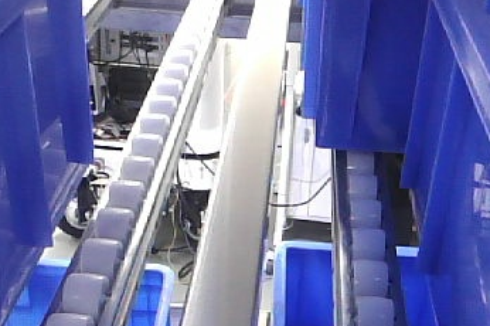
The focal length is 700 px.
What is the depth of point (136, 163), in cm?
53.6
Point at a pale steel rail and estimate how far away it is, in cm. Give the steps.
Location: (230, 277)
Edges: (200, 244), (262, 257)
Apparent size = sqrt((262 - 200)^2 + (257 - 244)^2) = 63 px
Physical size: about 3.8 cm
Depth = focal length * physical size / apparent size = 700 * 3.8 / 63 = 42.2 cm
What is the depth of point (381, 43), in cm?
47.8
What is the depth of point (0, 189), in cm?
35.7
